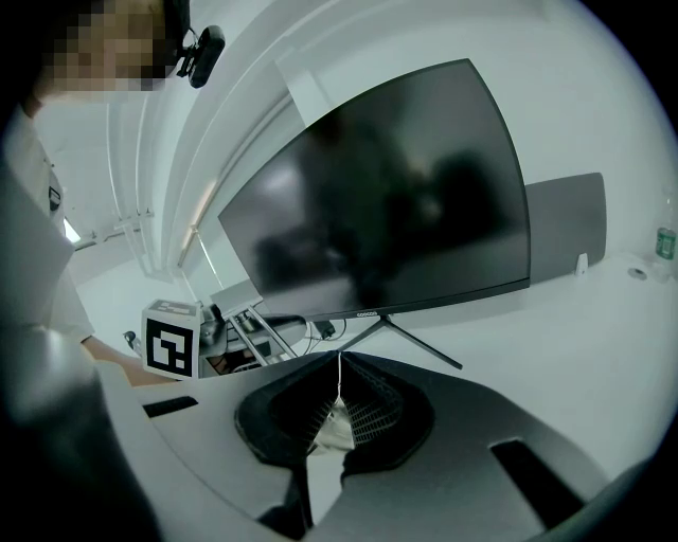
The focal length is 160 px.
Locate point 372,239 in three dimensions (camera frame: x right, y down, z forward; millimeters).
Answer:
(51, -48, 246)

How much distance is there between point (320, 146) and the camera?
209 millimetres

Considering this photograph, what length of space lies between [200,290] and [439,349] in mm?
2956

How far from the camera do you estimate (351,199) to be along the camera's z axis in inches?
9.09

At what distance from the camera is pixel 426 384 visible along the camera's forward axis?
5.7 centimetres

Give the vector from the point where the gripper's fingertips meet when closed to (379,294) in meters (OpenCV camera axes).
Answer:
(0.079, -0.009, 0.178)

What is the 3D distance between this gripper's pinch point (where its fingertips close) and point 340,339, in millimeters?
361

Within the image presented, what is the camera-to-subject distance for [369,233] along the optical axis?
244 mm

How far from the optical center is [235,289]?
0.782 meters

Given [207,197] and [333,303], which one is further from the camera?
[207,197]

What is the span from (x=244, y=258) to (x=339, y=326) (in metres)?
0.343

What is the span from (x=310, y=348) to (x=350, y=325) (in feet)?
0.451

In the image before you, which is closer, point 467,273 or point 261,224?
point 467,273

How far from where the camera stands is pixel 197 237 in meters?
1.408

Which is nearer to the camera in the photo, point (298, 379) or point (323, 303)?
point (298, 379)

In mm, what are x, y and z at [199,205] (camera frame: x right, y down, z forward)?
(-1270, -586, 1118)

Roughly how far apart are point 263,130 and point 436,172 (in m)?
0.940

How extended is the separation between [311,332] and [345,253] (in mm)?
364

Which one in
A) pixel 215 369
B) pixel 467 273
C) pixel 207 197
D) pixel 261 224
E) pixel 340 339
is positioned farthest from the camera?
pixel 207 197

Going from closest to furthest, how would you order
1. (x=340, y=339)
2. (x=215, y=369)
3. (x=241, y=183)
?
(x=215, y=369) < (x=340, y=339) < (x=241, y=183)

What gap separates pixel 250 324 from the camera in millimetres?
177

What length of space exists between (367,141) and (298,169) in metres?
0.120

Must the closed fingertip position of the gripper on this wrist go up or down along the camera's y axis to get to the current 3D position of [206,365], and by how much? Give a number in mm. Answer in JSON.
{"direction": "down", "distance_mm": 44}

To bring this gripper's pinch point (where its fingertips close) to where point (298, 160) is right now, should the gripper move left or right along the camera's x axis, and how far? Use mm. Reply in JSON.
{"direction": "left", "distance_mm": 62}

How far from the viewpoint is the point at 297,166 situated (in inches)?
9.29

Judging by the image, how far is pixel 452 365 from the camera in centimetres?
22.0

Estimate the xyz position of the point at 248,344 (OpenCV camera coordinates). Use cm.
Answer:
(-9.8, 7.9, 14.9)
